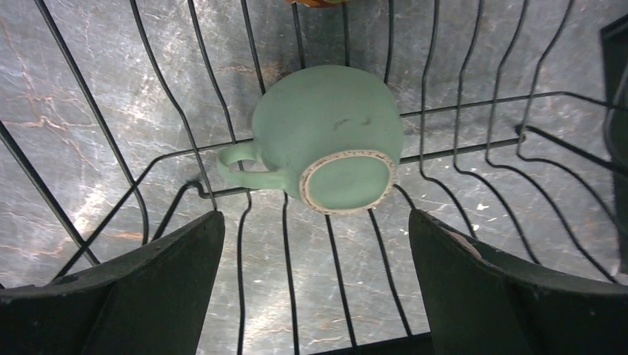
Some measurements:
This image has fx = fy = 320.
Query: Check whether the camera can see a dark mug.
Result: No
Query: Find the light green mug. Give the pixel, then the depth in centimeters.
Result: (x=326, y=126), 15.7cm
